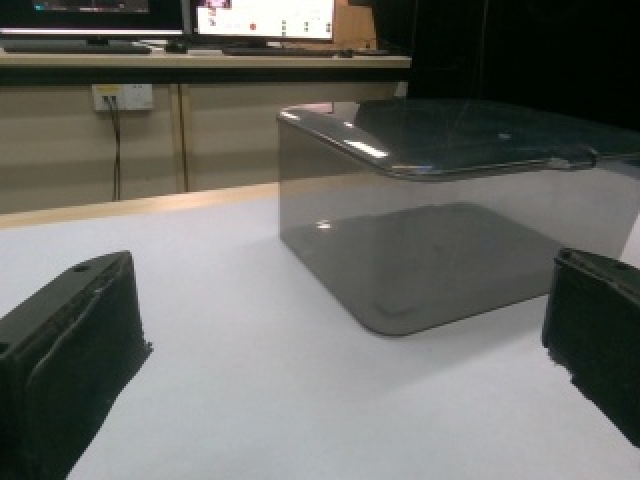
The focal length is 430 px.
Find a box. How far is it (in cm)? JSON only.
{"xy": [455, 211], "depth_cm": 21.6}
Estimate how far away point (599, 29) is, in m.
1.197
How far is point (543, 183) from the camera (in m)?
0.235
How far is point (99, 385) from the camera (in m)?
0.074
